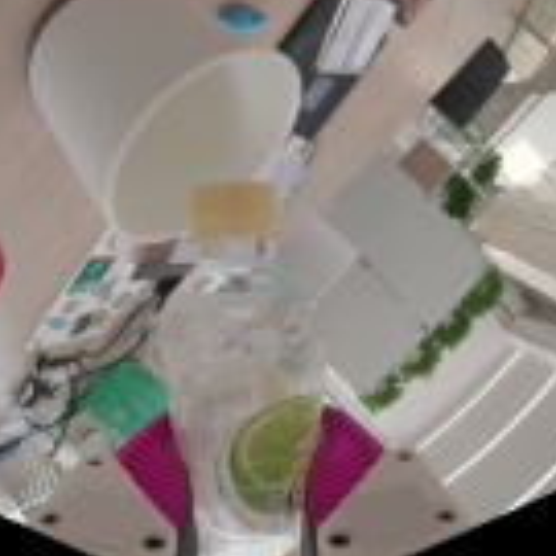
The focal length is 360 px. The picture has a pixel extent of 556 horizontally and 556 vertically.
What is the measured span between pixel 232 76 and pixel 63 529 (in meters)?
0.17

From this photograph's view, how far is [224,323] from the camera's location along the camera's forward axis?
104 mm

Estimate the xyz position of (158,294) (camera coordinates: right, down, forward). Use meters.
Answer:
(-0.172, 0.025, 0.502)

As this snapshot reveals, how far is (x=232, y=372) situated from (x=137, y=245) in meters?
0.29

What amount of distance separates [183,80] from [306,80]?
0.29 metres

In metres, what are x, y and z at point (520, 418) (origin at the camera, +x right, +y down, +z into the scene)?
(5.084, 2.935, 5.713)

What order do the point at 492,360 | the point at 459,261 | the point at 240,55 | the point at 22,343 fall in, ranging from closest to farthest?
the point at 240,55, the point at 22,343, the point at 459,261, the point at 492,360

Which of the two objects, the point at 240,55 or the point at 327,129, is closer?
the point at 240,55

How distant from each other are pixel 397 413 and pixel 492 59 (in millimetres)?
8425

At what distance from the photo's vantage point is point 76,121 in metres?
0.10

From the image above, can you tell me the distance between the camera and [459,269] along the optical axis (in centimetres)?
268.6

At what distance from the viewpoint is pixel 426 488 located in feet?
0.28

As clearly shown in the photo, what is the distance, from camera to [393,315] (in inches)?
110.54

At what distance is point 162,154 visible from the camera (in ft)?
0.51

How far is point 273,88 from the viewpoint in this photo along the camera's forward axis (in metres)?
0.13

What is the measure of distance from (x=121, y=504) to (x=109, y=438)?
65.2 centimetres

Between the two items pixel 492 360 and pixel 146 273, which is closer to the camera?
pixel 146 273

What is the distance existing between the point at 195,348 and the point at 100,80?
3.46 inches

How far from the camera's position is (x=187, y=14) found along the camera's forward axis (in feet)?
0.32

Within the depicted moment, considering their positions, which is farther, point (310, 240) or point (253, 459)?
point (310, 240)

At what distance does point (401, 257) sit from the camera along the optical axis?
9.114 ft

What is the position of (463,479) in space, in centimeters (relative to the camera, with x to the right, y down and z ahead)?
(389.3, 417.5, 578.4)

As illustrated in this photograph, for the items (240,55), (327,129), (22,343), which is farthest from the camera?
(327,129)
